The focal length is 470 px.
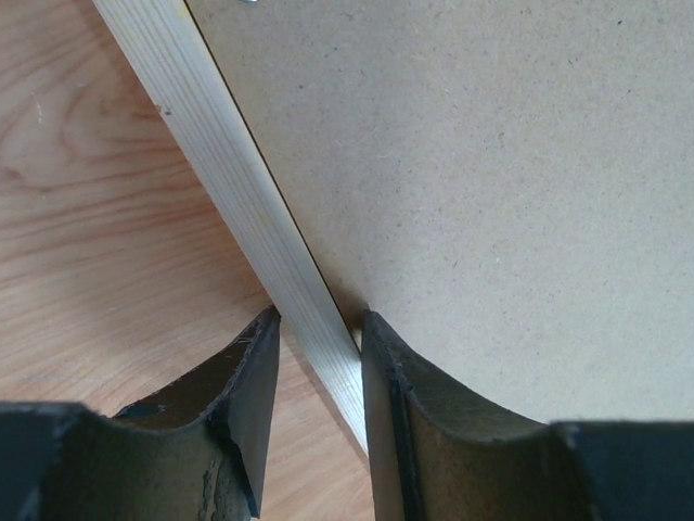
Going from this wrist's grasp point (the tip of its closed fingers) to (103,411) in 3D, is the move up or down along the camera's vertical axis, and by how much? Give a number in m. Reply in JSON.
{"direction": "down", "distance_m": 0.031}

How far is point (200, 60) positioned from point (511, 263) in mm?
115

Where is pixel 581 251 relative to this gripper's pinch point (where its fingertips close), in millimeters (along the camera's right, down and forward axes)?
(91, -22, 19)

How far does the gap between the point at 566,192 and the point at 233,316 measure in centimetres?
11.3

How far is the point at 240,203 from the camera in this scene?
11.7cm

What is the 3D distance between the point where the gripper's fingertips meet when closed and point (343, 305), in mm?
9

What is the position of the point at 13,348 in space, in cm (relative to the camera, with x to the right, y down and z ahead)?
(-9.6, 2.5, 12.9)

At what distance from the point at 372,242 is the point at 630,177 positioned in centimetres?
8.9

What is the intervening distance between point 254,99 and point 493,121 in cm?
6.5

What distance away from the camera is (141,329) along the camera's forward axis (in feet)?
0.457

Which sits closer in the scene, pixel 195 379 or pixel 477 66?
pixel 195 379

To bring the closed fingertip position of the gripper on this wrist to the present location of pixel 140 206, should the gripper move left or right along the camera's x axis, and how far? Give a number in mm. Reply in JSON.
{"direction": "left", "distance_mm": 46}

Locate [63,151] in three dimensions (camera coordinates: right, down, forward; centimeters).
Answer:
(-6.8, -2.6, 10.8)

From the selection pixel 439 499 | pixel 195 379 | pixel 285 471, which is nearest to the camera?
pixel 439 499

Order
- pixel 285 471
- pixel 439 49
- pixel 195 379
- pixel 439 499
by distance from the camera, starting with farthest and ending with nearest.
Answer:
pixel 285 471
pixel 439 49
pixel 195 379
pixel 439 499

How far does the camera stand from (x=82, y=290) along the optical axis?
0.417 feet

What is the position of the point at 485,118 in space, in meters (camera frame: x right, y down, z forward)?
(0.037, -0.039, 0.129)

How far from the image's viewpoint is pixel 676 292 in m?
0.198

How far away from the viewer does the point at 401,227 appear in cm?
14.0

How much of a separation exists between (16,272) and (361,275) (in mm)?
96

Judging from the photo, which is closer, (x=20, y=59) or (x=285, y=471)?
(x=20, y=59)

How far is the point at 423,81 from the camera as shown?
11.9cm

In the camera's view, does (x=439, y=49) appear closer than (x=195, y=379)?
No

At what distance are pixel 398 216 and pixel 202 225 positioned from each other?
2.21 inches

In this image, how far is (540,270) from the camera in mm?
167

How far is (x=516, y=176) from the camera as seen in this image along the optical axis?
0.143 meters

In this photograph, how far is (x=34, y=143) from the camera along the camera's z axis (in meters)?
0.105
